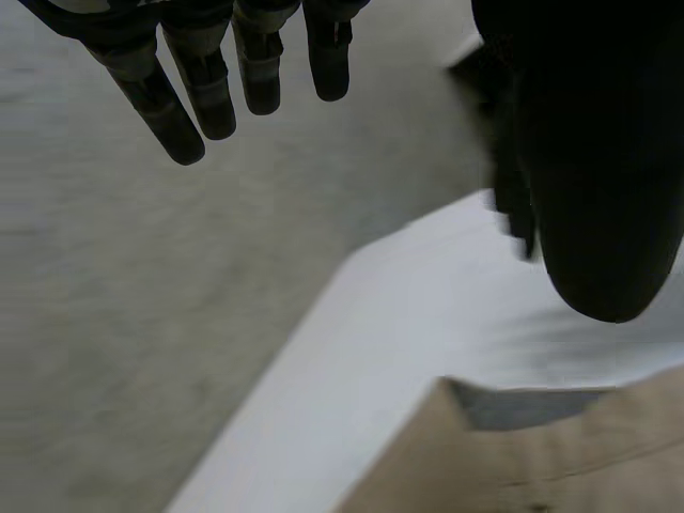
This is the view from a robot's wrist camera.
[request] Which one is deeper in the image, pixel (486, 395) or pixel (662, 366)?
[reply] The more distant is pixel (486, 395).
[request] What depth would a depth sensor at the camera report for pixel (376, 188)? No need to be exact.
[reply] 44 inches, roughly.
[request] Please tell me the depth of pixel (207, 456) as seen from the camera. No need to be exact.
[reply] Roughly 25 inches from the viewpoint.
